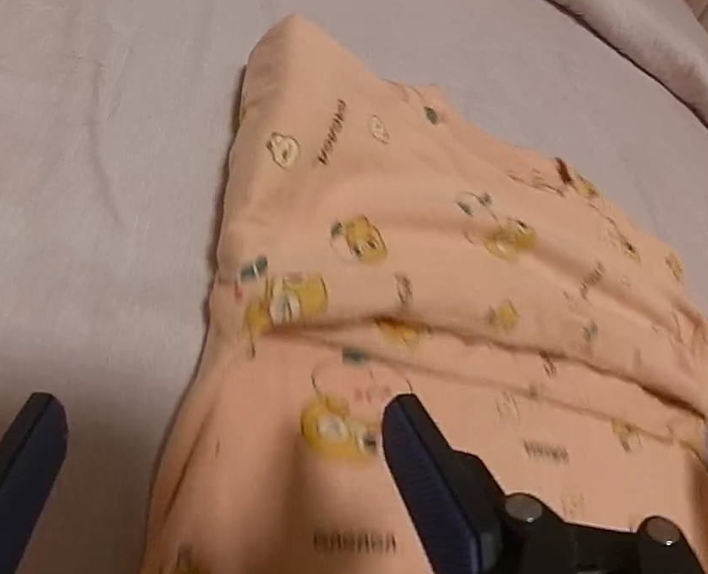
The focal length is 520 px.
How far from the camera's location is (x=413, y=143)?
0.783ft

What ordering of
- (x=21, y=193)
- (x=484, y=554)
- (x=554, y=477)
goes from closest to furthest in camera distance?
(x=484, y=554), (x=21, y=193), (x=554, y=477)

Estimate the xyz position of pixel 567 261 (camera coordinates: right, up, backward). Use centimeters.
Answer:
(11.4, 1.2, -26.0)

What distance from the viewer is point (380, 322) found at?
19.4cm

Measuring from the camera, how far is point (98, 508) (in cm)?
13.0

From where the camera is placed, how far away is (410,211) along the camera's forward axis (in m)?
0.22

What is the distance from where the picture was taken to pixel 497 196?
0.842ft

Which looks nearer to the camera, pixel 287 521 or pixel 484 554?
pixel 484 554

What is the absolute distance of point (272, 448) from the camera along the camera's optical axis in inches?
6.35

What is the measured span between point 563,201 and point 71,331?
0.27 meters

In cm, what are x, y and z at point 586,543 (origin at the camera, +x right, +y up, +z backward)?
(4.4, -4.4, -7.8)

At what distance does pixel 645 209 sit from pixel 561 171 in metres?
0.12

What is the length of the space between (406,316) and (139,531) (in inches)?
4.48

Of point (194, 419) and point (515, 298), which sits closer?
point (194, 419)

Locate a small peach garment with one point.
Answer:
[442,256]

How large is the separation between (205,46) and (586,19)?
20.84 inches

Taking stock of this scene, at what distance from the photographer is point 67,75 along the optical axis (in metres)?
0.20

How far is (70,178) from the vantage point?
17.3 cm
